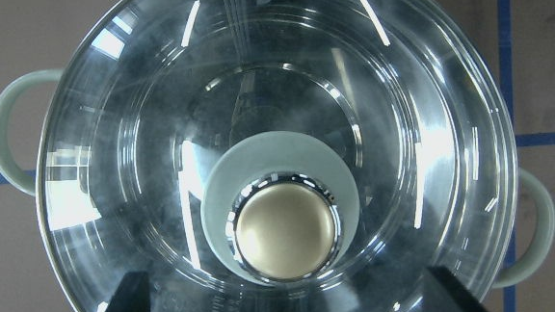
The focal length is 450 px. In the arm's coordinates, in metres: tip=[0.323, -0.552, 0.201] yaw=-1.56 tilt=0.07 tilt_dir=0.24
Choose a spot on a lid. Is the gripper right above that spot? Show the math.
Lid: at (162, 128)
Where the gripper would land: (281, 271)
Offset right in the picture ~ -0.066 m
Offset up in the picture ~ 0.049 m
Picture right, in the arm's axes = (cos(yaw), sin(yaw)) = (cos(-1.56), sin(-1.56)) = (0.011, -1.000)
Picture up, in the arm's axes = (-sin(yaw), cos(yaw)) = (1.000, 0.011)
Move = offset right * picture right + offset up * picture up = -0.066 * (0.011, -1.000) + 0.049 * (1.000, 0.011) = (0.048, 0.067) m
Target = tip + move = (0.323, -0.552) + (0.048, 0.067) = (0.371, -0.485) m
Distance to move = sqrt(0.048**2 + 0.067**2) = 0.082 m
Lined up (within 0.02 m)? 0.082 >= 0.02, so no
